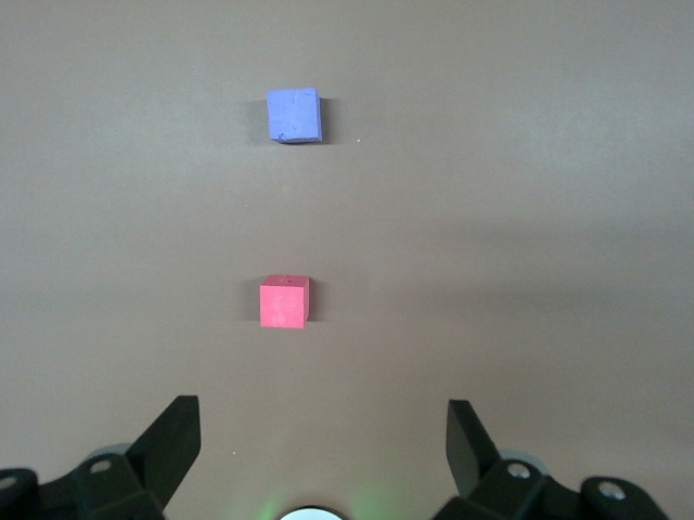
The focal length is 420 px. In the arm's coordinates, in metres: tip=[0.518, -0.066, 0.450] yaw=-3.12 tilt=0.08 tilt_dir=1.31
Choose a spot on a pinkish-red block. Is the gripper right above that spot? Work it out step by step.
Pinkish-red block: at (283, 291)
Going straight down, the gripper lands at: (350, 255)
Gap right in the picture: about -0.090 m
Gap up in the picture: about -0.038 m
Picture right, in the arm's axes = (cos(yaw), sin(yaw)) = (cos(-3.12), sin(-3.12)) = (-1.000, -0.022)
Picture up, in the arm's axes = (-sin(yaw), cos(yaw)) = (0.022, -1.000)
Move = gap right * picture right + gap up * picture up = -0.090 * (-1.000, -0.022) + (-0.038) * (0.022, -1.000) = (0.089, 0.040) m
Target = tip + move = (0.518, -0.066) + (0.089, 0.040) = (0.607, -0.026) m
Length of the move = sqrt(0.089^2 + 0.040^2) = 0.098 m
Lined up (within 0.02 m)? 0.098 >= 0.02, so no
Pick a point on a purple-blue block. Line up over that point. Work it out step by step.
Purple-blue block: at (293, 108)
Going straight down, the gripper lands at: (350, 255)
Gap right in the picture: about -0.065 m
Gap up in the picture: about 0.195 m
Picture right, in the arm's axes = (cos(yaw), sin(yaw)) = (cos(-3.12), sin(-3.12)) = (-1.000, -0.022)
Picture up, in the arm's axes = (-sin(yaw), cos(yaw)) = (0.022, -1.000)
Move = gap right * picture right + gap up * picture up = -0.065 * (-1.000, -0.022) + 0.195 * (0.022, -1.000) = (0.069, -0.194) m
Target = tip + move = (0.518, -0.066) + (0.069, -0.194) = (0.587, -0.260) m
Length of the move = sqrt(0.069^2 + (-0.194)^2) = 0.206 m
Lined up before the move (within 0.02 m)? 0.206 >= 0.02, so no
